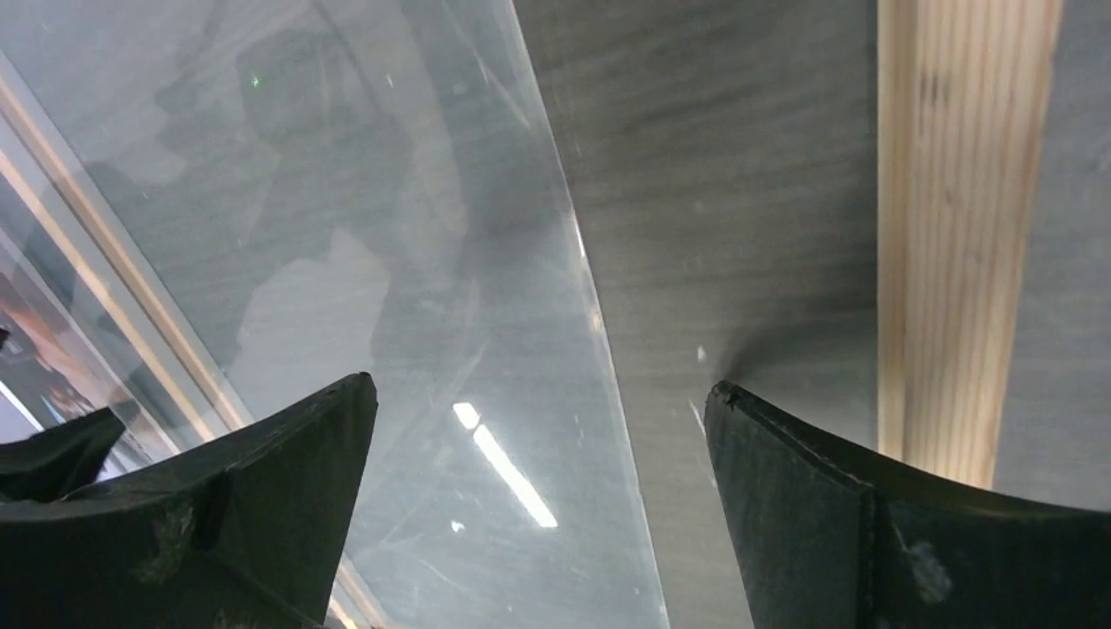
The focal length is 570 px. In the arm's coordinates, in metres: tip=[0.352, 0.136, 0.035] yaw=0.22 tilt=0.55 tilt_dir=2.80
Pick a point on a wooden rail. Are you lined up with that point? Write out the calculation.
Wooden rail: pixel (964, 236)
Where the gripper would land: (574, 343)
Offset right in the image ≈ 0.080 m
Offset up in the image ≈ 0.053 m
Image right, in the arm's axes = (cos(yaw), sin(yaw)) = (cos(0.22), sin(0.22)) = (0.976, 0.218)
Image up, in the arm's axes = (-sin(yaw), cos(yaw)) = (-0.218, 0.976)
Move = offset right × image right + offset up × image up = 0.080 × (0.976, 0.218) + 0.053 × (-0.218, 0.976) = (0.067, 0.069) m
Goal = tip + move = (0.352, 0.136) + (0.067, 0.069) = (0.419, 0.205) m
Length of the move = √(0.067² + 0.069²) = 0.096 m
Lined up (within 0.02 m)? 0.096 ≥ 0.02, so no
